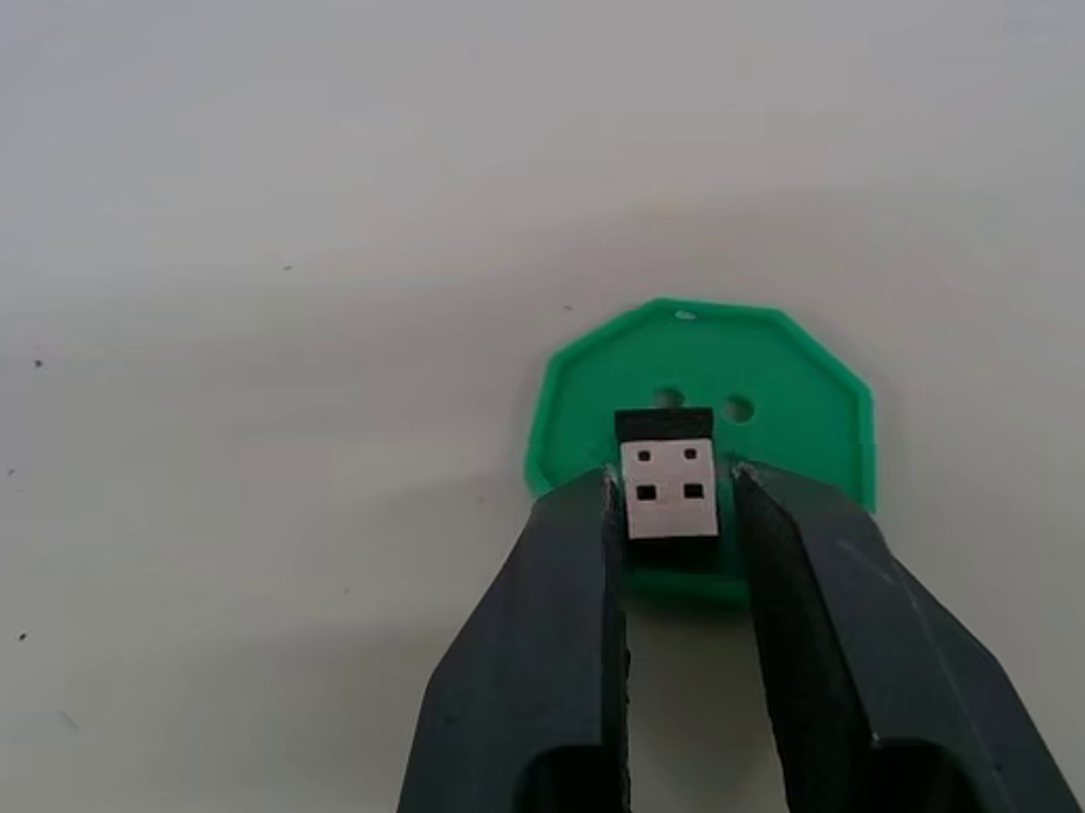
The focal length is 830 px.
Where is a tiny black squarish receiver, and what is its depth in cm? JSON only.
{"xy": [671, 491], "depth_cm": 10.1}
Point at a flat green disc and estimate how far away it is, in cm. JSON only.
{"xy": [700, 390], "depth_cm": 11.9}
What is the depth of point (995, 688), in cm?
6.2
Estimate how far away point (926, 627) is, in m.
0.07
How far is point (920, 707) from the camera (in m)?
0.06
